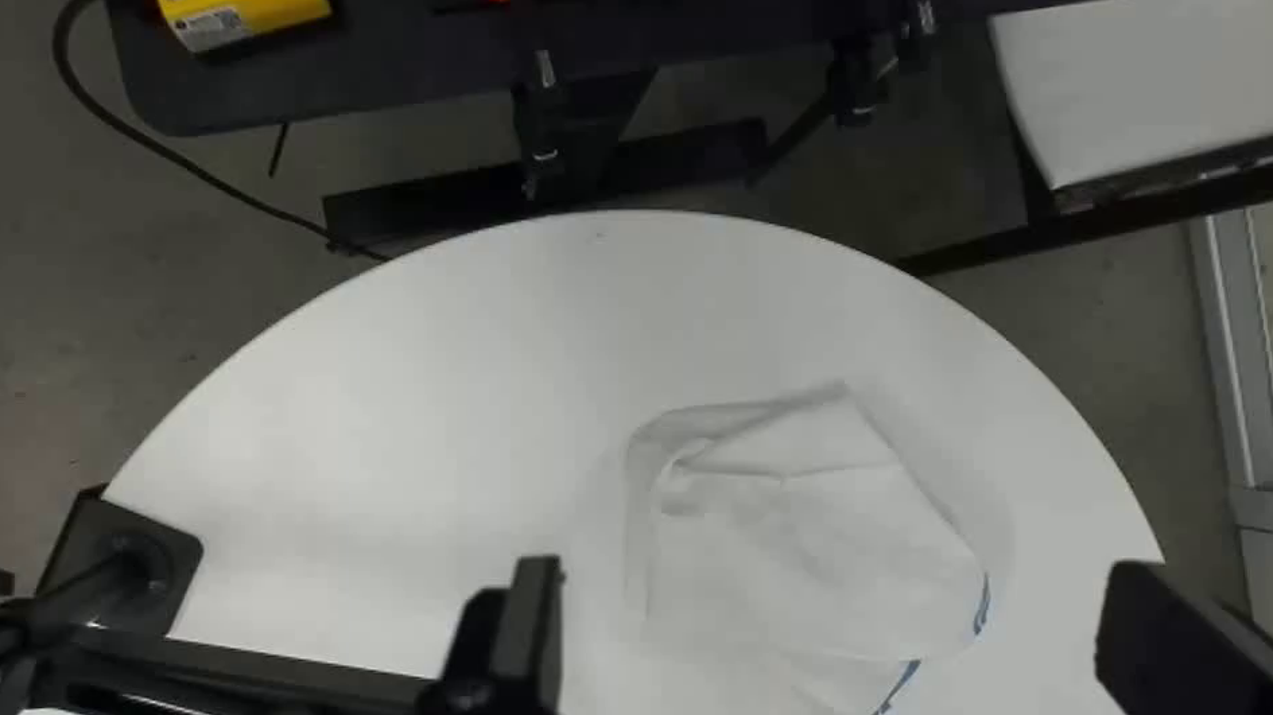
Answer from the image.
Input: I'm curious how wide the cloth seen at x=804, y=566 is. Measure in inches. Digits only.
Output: 8.5
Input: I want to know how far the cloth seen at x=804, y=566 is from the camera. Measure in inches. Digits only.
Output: 26.5
